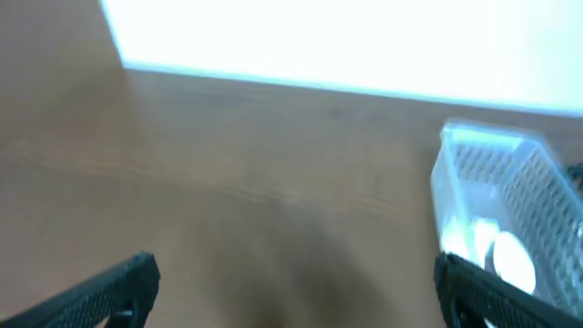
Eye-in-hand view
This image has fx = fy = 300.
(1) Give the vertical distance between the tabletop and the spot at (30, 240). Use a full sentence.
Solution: Measured up from the tabletop, the spot at (30, 240) is at 0.0in.
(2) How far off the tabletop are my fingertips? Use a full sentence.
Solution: The fingertips are 9.0in off the tabletop.
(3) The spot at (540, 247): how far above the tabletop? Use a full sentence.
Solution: Relative to the tabletop, the height of the spot at (540, 247) is 0.7in.
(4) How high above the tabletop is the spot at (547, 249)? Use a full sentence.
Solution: Relative to the tabletop, the height of the spot at (547, 249) is 1.0in.
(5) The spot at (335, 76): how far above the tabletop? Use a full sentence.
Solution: Measured up from the tabletop, the spot at (335, 76) is at 0.6in.
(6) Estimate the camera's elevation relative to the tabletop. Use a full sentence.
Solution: The lens's height over the tabletop is 12.5in.
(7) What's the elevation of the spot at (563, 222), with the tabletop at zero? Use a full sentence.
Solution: Relative to the tabletop, the height of the spot at (563, 222) is 2.3in.
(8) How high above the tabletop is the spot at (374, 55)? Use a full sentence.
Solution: The spot at (374, 55) is 2.8in above the tabletop.
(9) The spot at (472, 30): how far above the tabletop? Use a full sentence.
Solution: The spot at (472, 30) is 5.3in above the tabletop.
